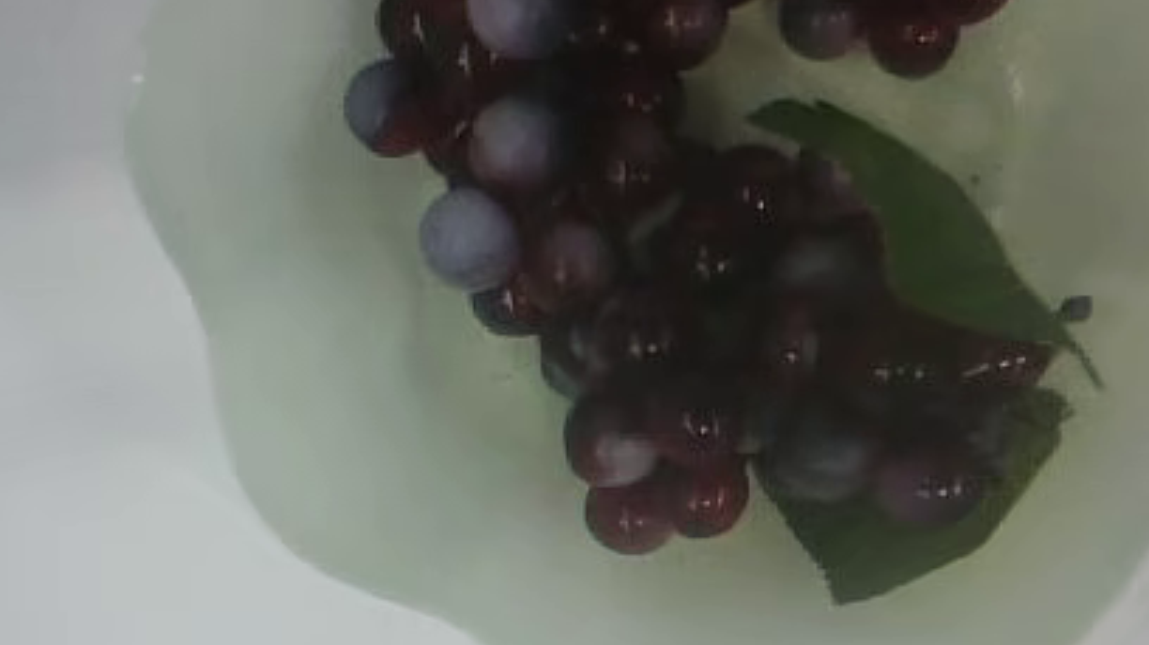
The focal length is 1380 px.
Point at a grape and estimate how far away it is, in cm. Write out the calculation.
Position in the image: (468, 235)
Endpoints: (432, 204), (505, 277)
Size in pixels = √((505 − 432)² + (277 − 204)²) = 103 px
Physical size ≈ 1.8 cm
Depth = focal length × physical size / size in pixels = 1380 × 1.8 / 103 = 24.1 cm
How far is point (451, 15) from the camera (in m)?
0.255
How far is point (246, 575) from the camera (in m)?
0.302
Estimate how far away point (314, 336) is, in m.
0.265
